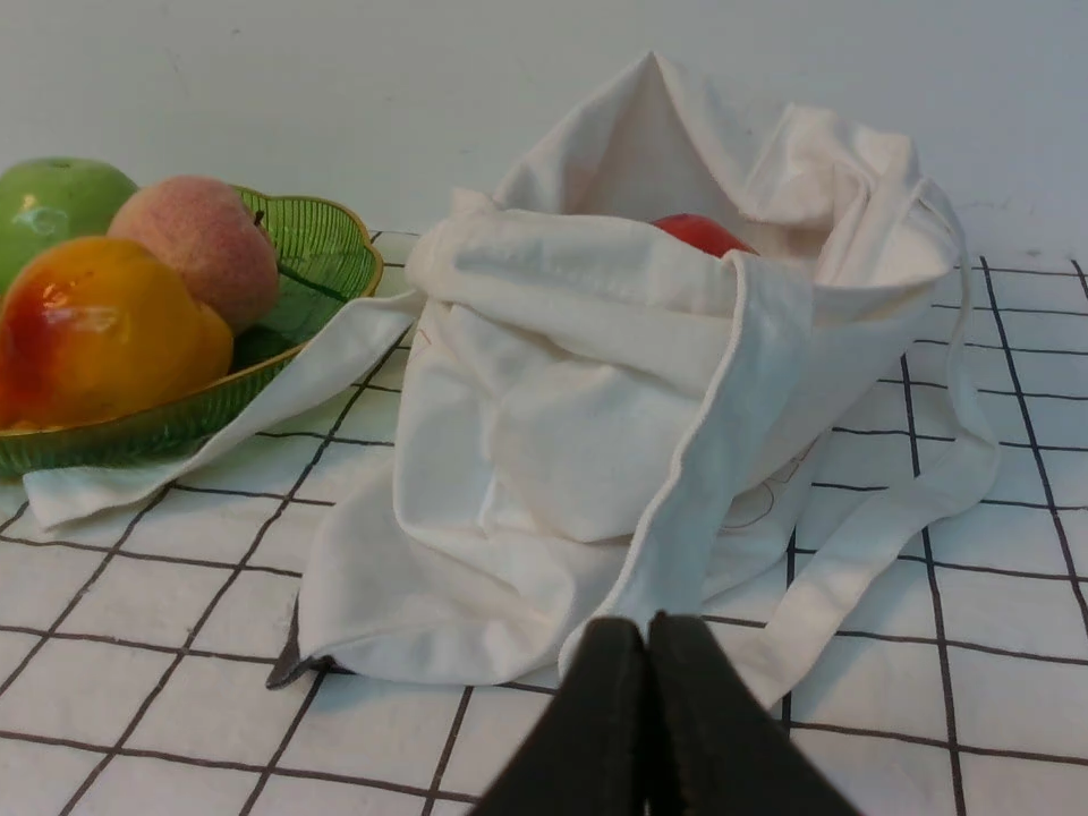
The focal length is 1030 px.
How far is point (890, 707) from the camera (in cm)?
31.8
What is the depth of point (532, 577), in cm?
33.3
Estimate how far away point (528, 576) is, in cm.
33.3
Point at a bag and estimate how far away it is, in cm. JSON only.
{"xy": [638, 372], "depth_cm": 31.6}
